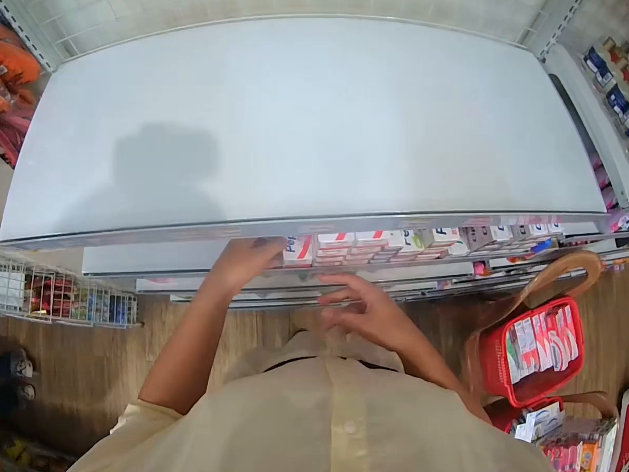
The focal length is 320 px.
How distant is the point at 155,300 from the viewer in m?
1.347

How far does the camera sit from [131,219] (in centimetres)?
29.9

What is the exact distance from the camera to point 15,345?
1114mm

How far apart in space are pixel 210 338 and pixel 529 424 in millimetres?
922

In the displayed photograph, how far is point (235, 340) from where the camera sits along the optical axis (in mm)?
1341

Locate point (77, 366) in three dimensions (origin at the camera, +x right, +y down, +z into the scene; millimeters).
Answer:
(-1164, 651, 1181)

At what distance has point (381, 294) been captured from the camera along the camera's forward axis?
426 mm

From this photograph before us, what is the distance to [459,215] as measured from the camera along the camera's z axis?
320mm

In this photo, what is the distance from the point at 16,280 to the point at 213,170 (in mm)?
767

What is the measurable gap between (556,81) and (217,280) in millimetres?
676

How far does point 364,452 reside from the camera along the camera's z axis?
19.1cm

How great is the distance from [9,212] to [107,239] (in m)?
0.197

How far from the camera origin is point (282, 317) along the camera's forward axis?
138.7 centimetres

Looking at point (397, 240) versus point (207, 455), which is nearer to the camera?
point (207, 455)

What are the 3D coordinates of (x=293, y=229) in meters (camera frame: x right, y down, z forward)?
(-0.020, -0.007, 0.312)

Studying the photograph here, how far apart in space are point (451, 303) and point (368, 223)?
1275 mm

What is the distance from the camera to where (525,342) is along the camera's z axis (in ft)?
2.733

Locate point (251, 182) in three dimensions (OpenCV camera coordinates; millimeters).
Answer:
(-62, -54, 312)

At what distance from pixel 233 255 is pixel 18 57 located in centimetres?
50.3
